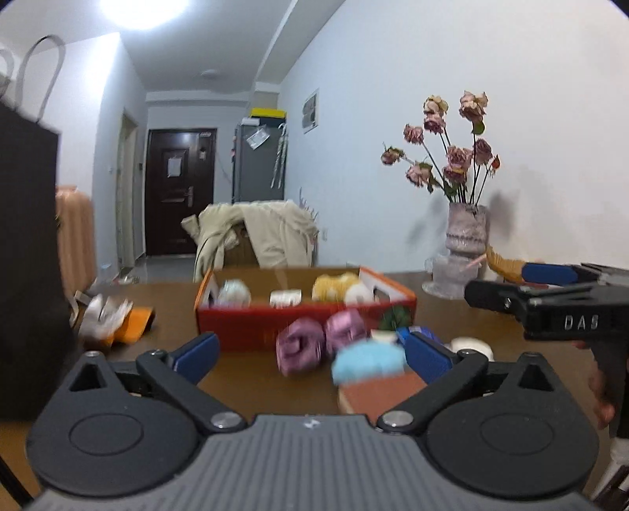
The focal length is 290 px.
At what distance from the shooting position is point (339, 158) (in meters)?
1.864

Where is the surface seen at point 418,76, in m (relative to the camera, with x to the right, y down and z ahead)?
(0.461, -0.818, 1.046)

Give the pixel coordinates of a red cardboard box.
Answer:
(252, 320)

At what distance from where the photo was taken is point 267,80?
330.7cm

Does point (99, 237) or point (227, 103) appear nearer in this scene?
point (99, 237)

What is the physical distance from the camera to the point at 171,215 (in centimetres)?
434.2

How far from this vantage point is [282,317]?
0.382 meters

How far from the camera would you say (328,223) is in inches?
81.12

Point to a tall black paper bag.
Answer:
(28, 255)

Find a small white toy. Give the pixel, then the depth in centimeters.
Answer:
(286, 298), 58.1 centimeters

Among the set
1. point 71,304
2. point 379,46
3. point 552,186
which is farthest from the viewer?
point 379,46

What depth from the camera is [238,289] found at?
511 mm

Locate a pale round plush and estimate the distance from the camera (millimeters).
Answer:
(235, 293), 504 millimeters

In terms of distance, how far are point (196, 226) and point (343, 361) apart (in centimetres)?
108.6

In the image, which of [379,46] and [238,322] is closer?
[238,322]

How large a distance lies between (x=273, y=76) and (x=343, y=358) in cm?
381.7

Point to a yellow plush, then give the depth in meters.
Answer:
(334,286), 0.576 meters

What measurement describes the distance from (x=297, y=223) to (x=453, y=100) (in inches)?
33.28

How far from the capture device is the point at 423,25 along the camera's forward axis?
36.45 inches

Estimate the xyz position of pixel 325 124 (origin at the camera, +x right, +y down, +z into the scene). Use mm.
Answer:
(89, -1040, 2045)

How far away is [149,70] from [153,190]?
1.958 meters

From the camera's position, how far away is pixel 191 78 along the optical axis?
332.8 cm
